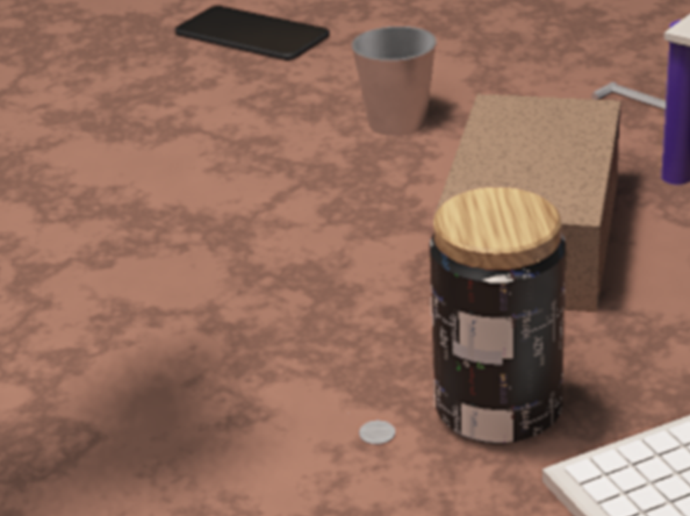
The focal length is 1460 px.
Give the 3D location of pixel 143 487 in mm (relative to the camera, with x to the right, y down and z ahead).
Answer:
(-130, 147, 938)

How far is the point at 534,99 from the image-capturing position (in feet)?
3.964

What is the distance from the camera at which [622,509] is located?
2.868 feet

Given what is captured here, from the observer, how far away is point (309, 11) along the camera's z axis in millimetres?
1589

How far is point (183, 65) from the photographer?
58.58 inches

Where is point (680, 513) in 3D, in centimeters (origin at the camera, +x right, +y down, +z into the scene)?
(19.6, 15.0, 87.4)

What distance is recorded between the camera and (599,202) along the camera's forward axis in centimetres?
106.1

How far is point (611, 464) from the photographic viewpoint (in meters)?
0.909

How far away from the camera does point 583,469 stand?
906 mm

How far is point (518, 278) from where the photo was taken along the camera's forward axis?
88.4 centimetres

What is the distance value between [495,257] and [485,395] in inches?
4.03
